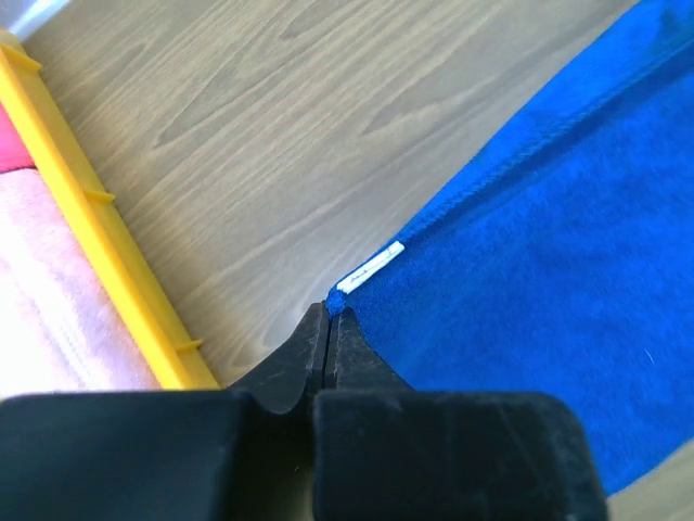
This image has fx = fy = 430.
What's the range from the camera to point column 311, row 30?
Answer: Around 29.7 centimeters.
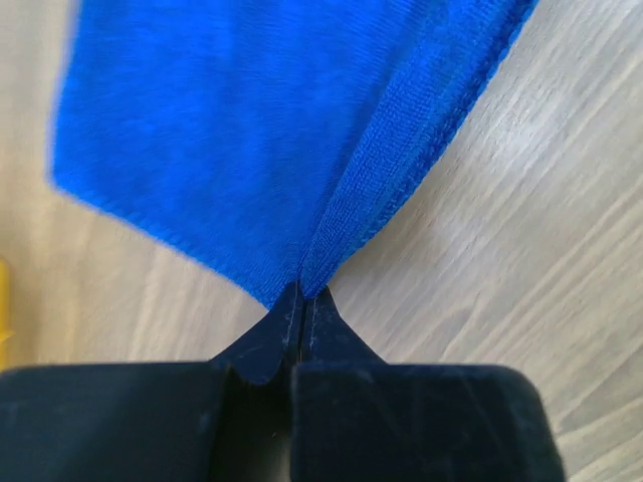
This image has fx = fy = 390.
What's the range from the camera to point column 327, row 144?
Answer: Around 12.8 centimeters.
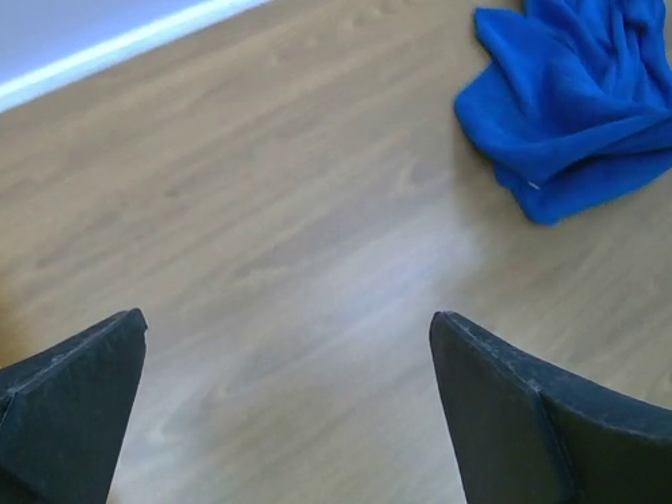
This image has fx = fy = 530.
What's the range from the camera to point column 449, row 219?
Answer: Around 48.9 centimeters.
